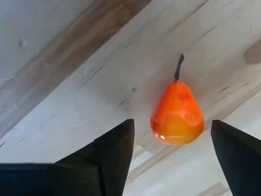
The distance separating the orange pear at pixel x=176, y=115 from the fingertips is 1.7 centimetres.
